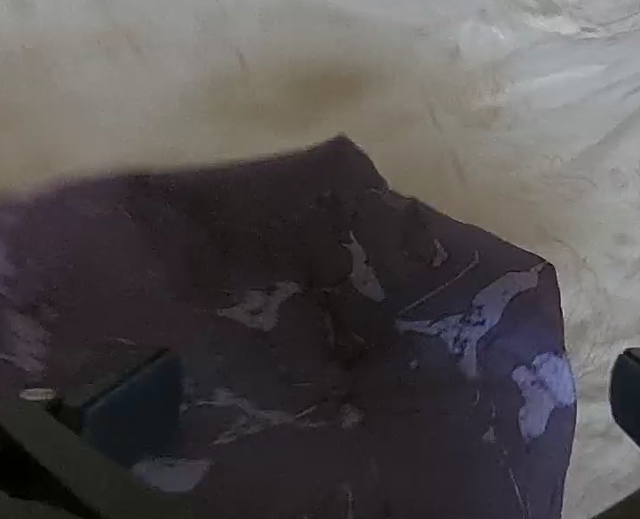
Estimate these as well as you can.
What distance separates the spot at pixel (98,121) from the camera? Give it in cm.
36
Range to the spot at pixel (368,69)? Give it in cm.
36
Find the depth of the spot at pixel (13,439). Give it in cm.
8
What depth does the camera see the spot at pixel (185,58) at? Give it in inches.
16
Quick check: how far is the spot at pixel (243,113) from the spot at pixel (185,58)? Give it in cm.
8
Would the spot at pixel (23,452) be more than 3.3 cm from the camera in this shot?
Yes.
